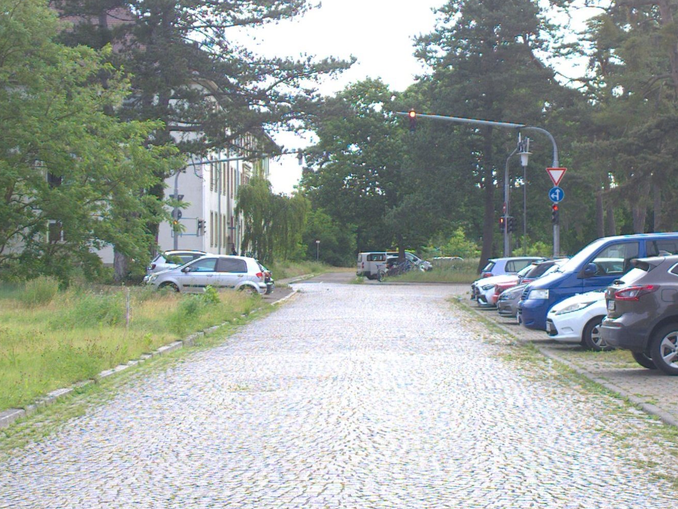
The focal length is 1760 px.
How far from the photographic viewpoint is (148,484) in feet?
39.9

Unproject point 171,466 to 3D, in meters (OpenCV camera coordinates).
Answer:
(-1.24, 1.56, 13.04)

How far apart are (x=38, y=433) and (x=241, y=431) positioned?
202cm

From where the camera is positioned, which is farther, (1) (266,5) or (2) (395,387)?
(1) (266,5)

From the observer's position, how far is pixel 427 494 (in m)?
11.1

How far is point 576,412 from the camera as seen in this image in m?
17.8

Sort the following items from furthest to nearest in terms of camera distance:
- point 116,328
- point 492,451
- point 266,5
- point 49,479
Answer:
point 266,5
point 116,328
point 492,451
point 49,479

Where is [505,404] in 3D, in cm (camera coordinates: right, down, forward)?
(172, 155, 1820)

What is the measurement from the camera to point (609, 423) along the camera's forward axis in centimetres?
1662

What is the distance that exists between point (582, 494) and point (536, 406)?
6990mm

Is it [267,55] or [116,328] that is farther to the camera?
[267,55]

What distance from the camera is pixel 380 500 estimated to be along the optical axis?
10.9 metres

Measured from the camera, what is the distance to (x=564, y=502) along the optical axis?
35.9 feet

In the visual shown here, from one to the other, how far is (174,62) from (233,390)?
176ft

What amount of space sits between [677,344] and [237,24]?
172 ft

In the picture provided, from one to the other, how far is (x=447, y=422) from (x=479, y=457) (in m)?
2.84

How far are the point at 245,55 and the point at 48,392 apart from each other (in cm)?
6095

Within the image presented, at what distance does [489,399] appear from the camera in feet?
61.8

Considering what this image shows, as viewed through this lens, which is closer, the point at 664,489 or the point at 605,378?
the point at 664,489

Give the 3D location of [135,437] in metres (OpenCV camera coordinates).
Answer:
(-1.75, 1.56, 15.15)

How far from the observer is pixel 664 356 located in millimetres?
23086

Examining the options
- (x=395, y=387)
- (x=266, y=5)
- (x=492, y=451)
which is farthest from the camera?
(x=266, y=5)

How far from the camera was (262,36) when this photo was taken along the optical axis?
255 feet
